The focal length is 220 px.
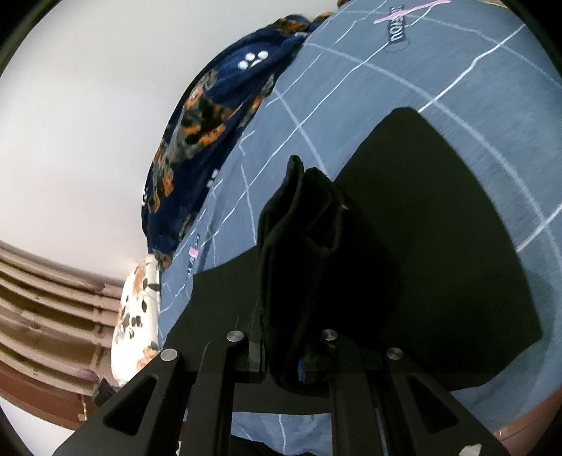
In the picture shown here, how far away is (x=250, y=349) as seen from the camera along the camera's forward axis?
0.255ft

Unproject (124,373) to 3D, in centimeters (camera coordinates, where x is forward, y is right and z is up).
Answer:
(61.0, -66.4, -58.2)

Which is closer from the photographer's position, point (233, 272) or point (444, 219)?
point (444, 219)

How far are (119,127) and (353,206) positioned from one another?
2.253 feet

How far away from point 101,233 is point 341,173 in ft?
3.408

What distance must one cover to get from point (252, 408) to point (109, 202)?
847mm

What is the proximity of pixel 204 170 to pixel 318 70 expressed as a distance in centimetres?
31.6

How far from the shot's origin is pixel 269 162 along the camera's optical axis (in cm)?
28.9

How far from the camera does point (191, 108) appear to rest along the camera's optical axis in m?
0.380

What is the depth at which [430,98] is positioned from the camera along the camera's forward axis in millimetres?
116

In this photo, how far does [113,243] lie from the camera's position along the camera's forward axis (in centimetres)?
81.0

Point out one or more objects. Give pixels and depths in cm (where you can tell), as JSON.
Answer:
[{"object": "pants", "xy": [302, 225]}, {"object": "cloth", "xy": [439, 246], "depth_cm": 9.9}]

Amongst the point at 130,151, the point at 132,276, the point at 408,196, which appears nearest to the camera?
the point at 408,196

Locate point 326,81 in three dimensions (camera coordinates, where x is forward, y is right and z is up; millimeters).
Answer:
(228, 63, 210)

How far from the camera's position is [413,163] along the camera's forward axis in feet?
0.399

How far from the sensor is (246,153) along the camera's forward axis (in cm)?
35.2

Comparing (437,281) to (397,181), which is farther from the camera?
(397,181)

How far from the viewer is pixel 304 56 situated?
29.8cm
